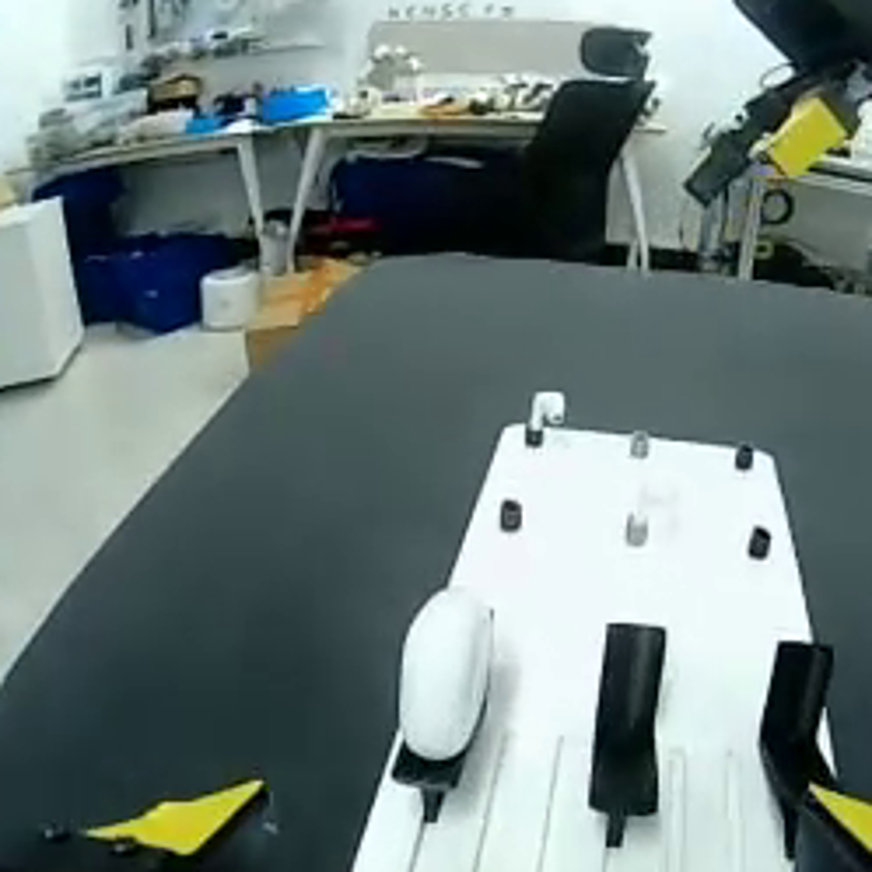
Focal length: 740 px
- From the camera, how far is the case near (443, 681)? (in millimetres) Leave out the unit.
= 216
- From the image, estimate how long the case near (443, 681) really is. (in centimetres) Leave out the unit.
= 5.5
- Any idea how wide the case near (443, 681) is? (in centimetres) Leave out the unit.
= 2.7
